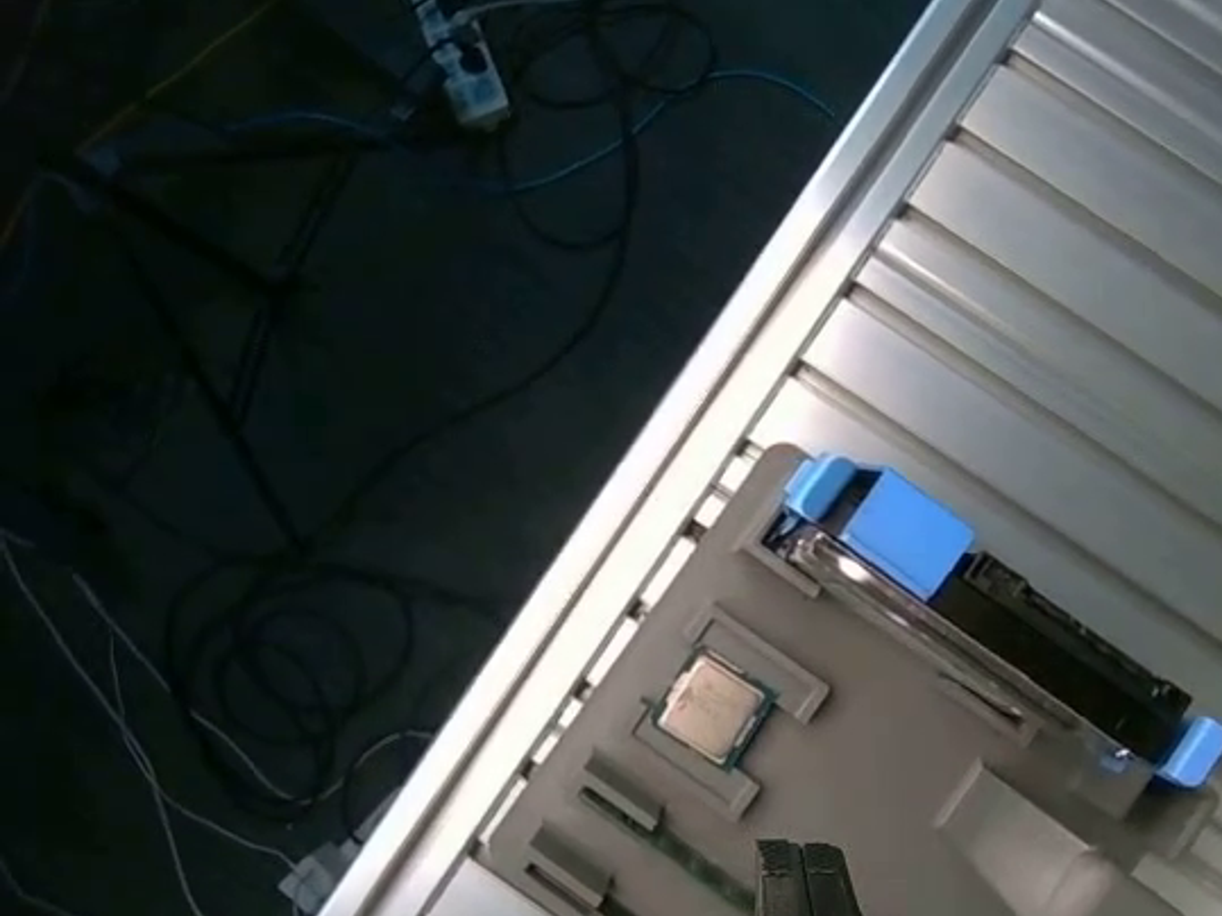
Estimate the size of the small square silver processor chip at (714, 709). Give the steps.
Real size ~ 3.6 cm
Edge pixels: (674, 682), (751, 734)
Apparent size = sqrt((751 - 674)**2 + (734 - 682)**2) = 93 px
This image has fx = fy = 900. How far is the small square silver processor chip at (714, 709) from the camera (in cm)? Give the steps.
Depth = focal length * real size / apparent size = 900 * 3.6 / 93 = 34.8 cm
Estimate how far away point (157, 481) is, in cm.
121.8
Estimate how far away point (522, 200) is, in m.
1.218
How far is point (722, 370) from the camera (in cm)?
37.4
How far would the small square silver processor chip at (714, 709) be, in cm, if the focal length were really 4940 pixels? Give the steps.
Depth = focal length * real size / apparent size = 4940 * 3.6 / 93 = 191.2 cm
